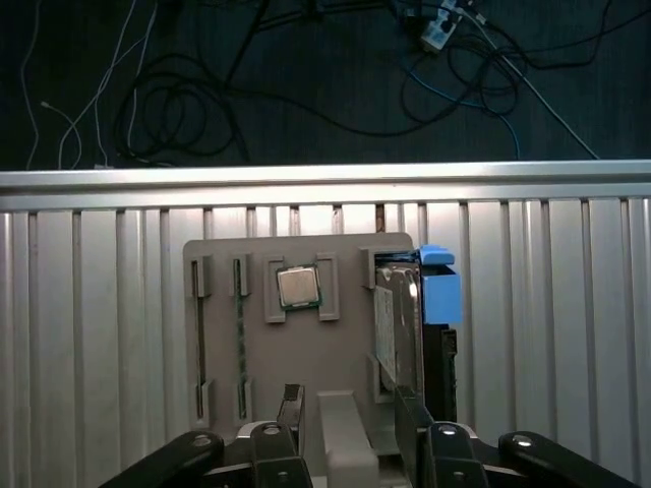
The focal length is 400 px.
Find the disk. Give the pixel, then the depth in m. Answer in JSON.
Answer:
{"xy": [396, 329], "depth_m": 0.259}

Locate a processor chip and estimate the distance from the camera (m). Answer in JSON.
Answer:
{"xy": [297, 288], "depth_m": 0.352}

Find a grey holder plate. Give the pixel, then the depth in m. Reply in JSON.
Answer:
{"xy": [306, 356], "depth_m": 0.362}

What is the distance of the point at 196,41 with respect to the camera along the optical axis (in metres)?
1.221

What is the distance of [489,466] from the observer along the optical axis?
0.101 m

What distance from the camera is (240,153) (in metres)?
1.210

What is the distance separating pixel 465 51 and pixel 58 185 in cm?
124.9

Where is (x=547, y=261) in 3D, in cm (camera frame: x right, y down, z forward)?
(21.3, 1.2, 38.2)

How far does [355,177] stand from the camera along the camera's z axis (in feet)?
1.235

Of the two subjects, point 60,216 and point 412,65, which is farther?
point 412,65

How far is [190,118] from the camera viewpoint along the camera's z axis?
1212 millimetres

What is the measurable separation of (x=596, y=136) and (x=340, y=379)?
4.317ft

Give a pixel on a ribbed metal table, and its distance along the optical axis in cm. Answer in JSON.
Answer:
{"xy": [93, 306], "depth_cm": 36.3}

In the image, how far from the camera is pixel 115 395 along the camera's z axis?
14.21 inches

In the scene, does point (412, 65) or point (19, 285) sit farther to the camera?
point (412, 65)

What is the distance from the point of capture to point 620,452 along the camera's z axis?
378mm

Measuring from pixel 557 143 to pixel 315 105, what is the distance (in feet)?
2.514

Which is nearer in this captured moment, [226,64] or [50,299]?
[50,299]

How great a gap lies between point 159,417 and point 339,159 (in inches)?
38.37

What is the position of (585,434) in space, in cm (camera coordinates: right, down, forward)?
(24.7, 17.6, 37.8)

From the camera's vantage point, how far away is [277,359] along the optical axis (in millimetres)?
361
